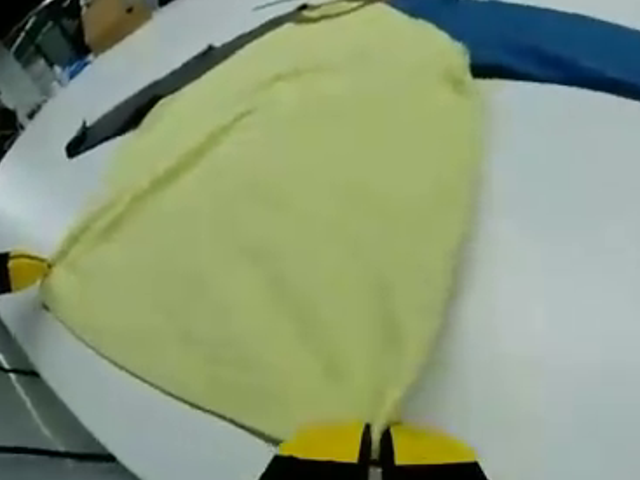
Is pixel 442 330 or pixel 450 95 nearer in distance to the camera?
pixel 442 330

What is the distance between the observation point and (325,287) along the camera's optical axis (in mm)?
159

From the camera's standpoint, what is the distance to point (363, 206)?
0.18m

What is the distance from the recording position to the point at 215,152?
260 millimetres

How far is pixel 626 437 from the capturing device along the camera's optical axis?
0.271 feet

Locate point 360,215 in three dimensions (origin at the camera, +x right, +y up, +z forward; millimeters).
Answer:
(19, 12, 176)

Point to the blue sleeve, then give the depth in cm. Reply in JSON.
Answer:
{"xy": [612, 63], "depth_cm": 16.3}

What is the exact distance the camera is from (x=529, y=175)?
0.15 meters

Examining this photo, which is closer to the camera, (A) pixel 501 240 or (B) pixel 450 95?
(A) pixel 501 240

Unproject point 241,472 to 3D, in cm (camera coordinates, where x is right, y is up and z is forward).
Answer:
(-3.8, -10.1, 13.8)

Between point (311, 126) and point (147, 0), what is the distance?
4.971 ft

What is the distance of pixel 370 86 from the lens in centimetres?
22.6

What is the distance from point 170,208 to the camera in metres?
0.25

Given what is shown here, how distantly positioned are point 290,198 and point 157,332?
107 millimetres

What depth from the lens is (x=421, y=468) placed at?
7.5cm

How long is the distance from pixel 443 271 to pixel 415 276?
1.2cm

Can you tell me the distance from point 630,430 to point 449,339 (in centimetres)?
8.2

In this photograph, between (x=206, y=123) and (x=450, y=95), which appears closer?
(x=450, y=95)
